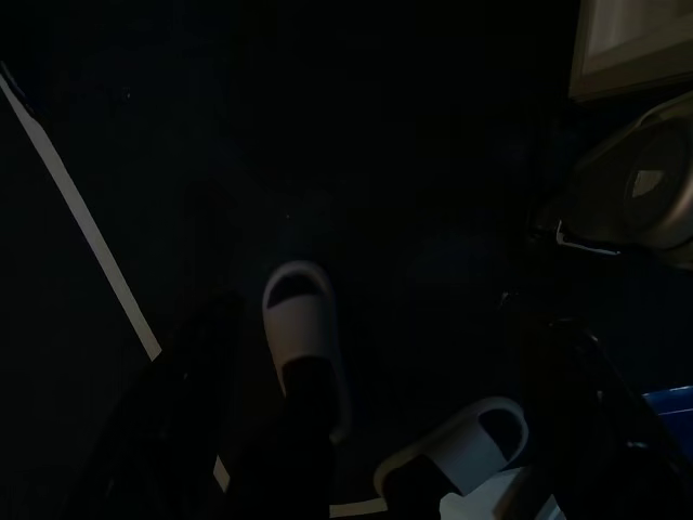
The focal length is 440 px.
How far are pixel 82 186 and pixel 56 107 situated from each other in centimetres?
10.5

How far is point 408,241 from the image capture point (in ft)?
1.96

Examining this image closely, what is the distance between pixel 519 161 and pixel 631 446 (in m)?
0.55

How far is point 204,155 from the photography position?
0.58 meters

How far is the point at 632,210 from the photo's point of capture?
276 mm

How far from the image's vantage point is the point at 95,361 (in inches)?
26.62

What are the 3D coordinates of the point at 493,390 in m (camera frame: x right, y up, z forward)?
(0.203, -0.189, 0.631)

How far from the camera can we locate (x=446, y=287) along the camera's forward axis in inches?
23.91

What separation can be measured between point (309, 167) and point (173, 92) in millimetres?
197

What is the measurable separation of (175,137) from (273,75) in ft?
0.50

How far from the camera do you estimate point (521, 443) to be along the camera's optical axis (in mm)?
584

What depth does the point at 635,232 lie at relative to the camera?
0.26 m

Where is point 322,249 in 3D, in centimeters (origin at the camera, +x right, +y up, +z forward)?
(-4.0, 1.2, 60.6)

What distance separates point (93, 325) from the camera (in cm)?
65.9

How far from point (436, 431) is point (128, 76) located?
24.76 inches

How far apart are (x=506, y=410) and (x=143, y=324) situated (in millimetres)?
536

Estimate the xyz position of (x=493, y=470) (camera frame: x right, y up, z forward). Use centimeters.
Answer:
(18.6, -27.8, 57.5)

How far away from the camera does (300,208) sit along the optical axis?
23.41 inches
